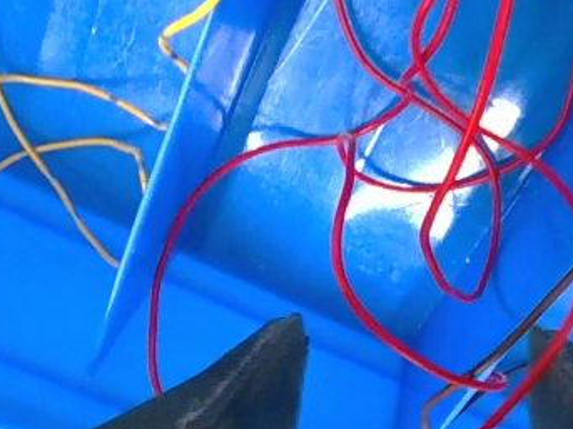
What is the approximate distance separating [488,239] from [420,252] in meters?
0.02

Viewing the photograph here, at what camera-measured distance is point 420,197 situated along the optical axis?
0.671ft

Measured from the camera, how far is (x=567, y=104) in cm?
17.9

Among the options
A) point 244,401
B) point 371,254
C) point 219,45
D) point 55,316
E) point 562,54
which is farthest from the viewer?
point 371,254

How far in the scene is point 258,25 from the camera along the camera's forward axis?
176mm

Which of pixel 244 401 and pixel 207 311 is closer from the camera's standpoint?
pixel 244 401

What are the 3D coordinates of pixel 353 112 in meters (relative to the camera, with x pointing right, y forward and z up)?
(0.019, 0.197, 0.027)

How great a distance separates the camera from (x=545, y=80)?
179 millimetres

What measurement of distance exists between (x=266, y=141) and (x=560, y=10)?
0.280ft

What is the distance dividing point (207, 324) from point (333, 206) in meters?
0.05

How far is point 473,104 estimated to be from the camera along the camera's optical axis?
7.35 inches

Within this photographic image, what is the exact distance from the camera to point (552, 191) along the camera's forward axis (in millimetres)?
173

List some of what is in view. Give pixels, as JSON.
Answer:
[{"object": "red cable", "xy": [476, 114]}]

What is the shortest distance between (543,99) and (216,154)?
0.09m

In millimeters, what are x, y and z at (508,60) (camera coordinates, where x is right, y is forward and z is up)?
(57, 180, 39)

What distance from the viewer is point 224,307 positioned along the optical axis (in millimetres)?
224

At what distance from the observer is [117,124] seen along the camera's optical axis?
217 mm
